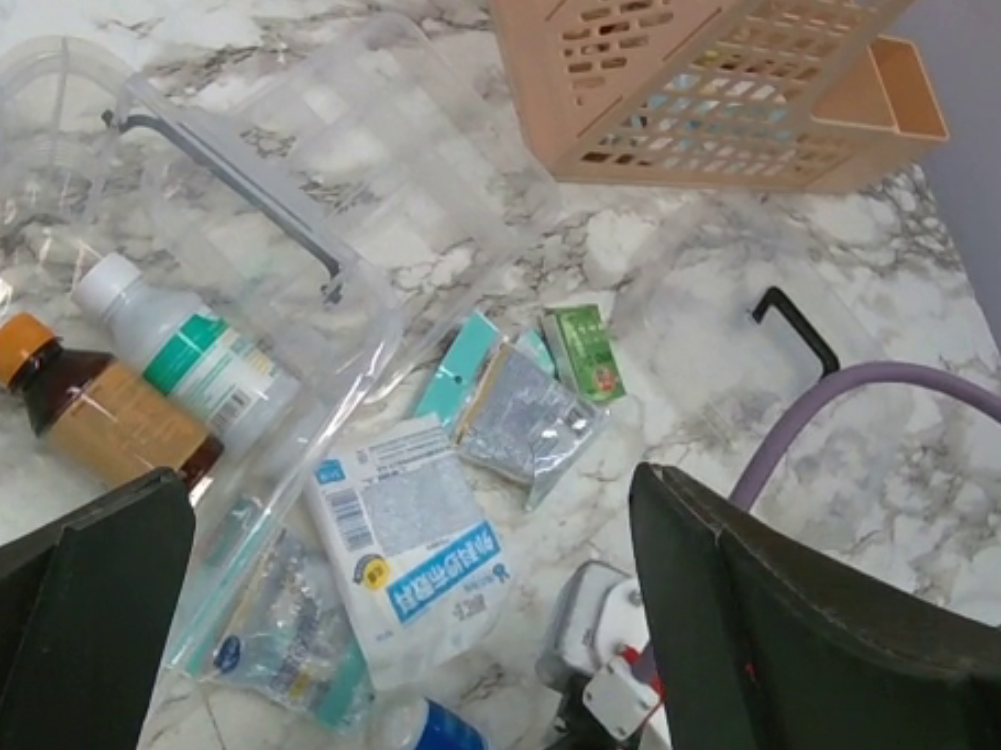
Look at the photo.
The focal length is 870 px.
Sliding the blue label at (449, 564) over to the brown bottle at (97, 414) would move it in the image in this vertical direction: up.
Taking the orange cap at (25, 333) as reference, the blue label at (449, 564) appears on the right side in the photo.
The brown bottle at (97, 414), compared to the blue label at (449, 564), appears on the left side in the image.
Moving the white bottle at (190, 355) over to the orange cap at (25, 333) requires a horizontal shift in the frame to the left.
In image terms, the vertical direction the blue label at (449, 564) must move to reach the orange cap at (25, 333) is up.
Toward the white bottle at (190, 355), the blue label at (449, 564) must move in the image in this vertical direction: up.
